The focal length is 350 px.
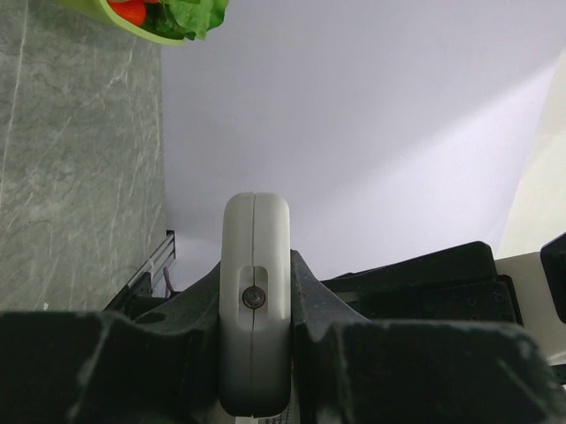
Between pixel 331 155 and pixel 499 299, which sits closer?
pixel 499 299

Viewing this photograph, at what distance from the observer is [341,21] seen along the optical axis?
0.716 meters

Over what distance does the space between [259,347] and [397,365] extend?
0.054m

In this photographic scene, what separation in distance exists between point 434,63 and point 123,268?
0.755m

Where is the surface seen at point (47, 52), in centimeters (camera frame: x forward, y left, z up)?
(34.1, 23.4, 16.1)

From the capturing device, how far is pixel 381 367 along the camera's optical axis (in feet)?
0.110

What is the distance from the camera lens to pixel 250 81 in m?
0.739

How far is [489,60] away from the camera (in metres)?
0.766

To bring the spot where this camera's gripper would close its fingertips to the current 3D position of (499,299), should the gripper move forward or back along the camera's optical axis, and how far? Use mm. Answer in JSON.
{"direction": "forward", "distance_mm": 37}

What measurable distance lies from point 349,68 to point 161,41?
1.443 ft

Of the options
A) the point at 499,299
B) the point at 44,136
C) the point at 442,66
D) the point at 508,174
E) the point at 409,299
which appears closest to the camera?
the point at 499,299

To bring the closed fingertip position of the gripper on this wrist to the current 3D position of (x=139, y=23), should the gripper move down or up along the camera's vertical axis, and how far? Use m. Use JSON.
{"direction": "up", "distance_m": 0.277}

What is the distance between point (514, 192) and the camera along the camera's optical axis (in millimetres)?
882

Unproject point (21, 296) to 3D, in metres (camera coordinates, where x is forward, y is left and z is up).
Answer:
(0.322, 0.245, -0.077)

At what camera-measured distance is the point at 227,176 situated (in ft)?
2.626

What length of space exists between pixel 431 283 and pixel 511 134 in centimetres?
82.0

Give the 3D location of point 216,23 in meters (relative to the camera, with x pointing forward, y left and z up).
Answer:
(0.560, 0.107, 0.312)

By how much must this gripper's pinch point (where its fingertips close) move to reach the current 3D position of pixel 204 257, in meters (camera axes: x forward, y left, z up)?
(0.714, 0.186, -0.090)

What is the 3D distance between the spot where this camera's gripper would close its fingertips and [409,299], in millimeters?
116

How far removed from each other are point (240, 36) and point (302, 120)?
0.216m

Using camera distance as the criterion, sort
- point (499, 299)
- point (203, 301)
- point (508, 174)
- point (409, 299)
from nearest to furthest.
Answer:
point (203, 301), point (499, 299), point (409, 299), point (508, 174)

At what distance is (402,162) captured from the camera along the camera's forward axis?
827 millimetres

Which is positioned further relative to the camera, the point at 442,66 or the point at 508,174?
the point at 508,174

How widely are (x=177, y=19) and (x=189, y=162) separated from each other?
1.142 ft

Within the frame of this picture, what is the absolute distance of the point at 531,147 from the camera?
0.846 m

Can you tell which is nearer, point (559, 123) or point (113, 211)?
point (113, 211)

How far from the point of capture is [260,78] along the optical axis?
0.738m
